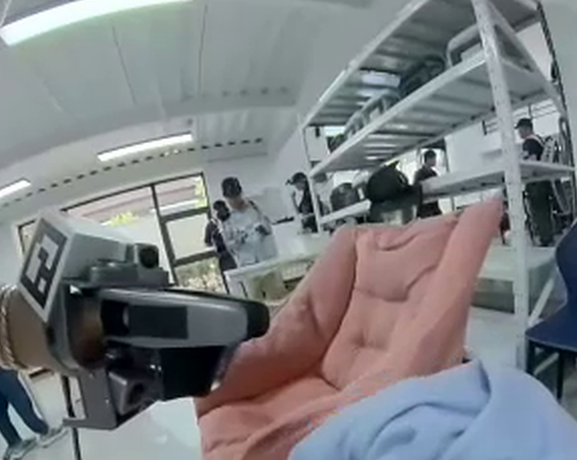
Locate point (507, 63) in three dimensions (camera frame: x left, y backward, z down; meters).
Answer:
(-0.790, -1.016, -0.737)

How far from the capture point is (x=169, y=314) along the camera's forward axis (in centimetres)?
18.2

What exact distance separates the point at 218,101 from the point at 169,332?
440.7 cm

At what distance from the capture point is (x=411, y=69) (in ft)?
5.056

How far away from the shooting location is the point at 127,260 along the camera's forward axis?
0.249 m

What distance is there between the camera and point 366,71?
75.85 inches

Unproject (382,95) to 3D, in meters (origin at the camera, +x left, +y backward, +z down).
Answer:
(-0.509, -1.782, -0.820)

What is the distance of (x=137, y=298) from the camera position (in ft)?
0.623

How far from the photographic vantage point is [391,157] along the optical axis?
2.501m

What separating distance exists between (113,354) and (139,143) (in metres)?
4.505

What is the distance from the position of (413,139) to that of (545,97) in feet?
3.080

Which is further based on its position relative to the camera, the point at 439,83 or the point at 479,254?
the point at 439,83

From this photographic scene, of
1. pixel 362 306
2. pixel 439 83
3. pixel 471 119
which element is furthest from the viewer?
pixel 471 119

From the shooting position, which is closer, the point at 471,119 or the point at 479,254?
the point at 479,254

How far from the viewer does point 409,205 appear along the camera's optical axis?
52.03 inches

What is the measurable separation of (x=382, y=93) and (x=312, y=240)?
44.40 inches

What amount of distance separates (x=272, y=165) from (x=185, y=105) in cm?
213.9

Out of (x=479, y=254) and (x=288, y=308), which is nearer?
(x=479, y=254)

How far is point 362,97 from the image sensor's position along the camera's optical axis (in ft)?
7.580

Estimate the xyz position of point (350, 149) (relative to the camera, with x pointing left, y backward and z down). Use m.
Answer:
(-0.401, -2.115, -0.557)

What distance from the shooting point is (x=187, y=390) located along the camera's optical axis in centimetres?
22.5

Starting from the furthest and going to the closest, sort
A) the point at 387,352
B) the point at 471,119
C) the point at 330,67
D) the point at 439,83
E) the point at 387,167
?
the point at 330,67, the point at 471,119, the point at 387,167, the point at 439,83, the point at 387,352

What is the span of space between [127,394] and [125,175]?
591.3 cm
